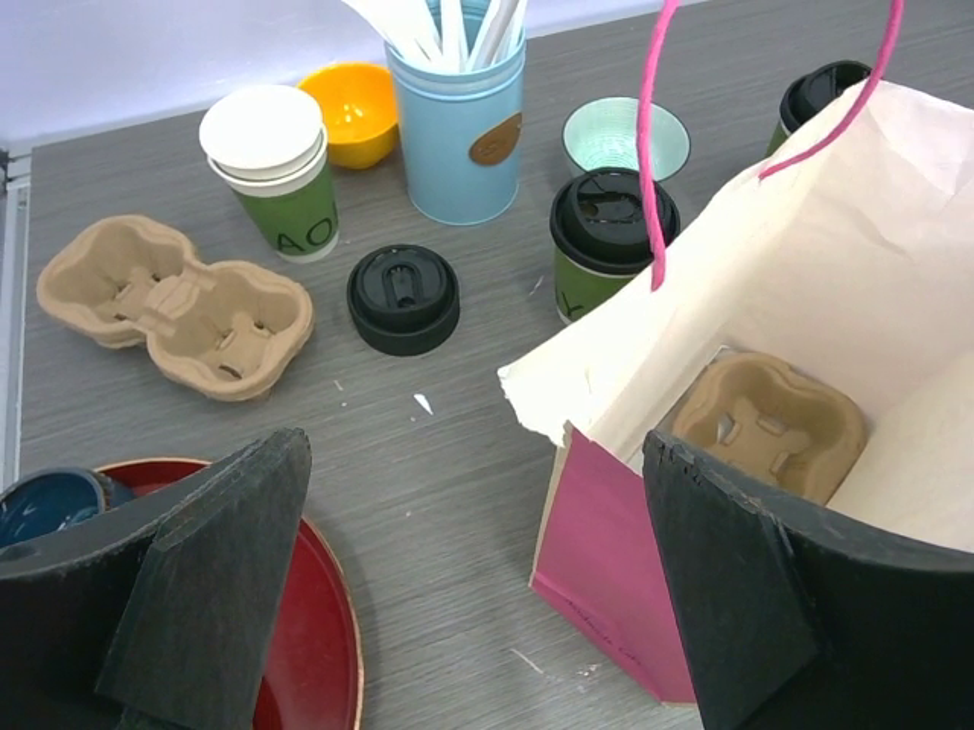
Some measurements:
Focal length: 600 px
The span of the black lid at pixel x=404, y=289 from edge to edge is 3.4 inches.
From the look of it, the black lid at pixel x=404, y=289 is 18.3 inches from the camera.
For the tan cardboard cup carrier at pixel x=221, y=326 versus the paper bag at pixel x=830, y=265, closer to the camera is the paper bag.
